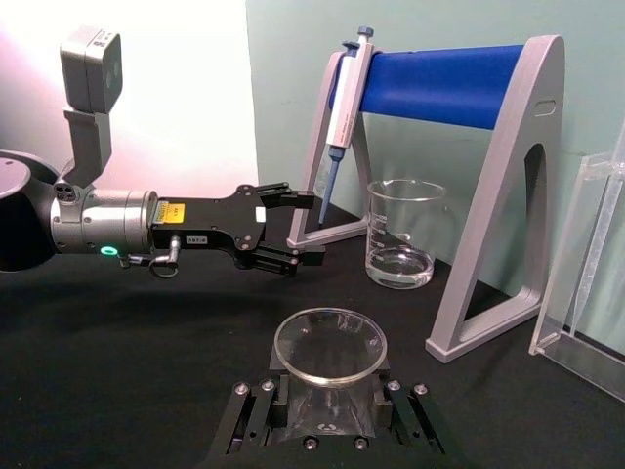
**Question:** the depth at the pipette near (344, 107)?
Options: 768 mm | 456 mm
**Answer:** 456 mm

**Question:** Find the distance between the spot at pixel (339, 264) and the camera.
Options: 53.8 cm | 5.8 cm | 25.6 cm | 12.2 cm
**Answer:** 53.8 cm

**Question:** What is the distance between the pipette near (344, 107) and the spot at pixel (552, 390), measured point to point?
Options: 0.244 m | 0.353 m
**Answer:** 0.353 m

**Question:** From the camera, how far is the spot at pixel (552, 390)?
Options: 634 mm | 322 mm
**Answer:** 322 mm

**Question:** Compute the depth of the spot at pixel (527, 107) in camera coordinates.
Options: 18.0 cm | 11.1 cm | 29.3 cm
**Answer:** 29.3 cm

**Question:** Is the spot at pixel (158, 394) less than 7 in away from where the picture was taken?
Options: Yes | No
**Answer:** No

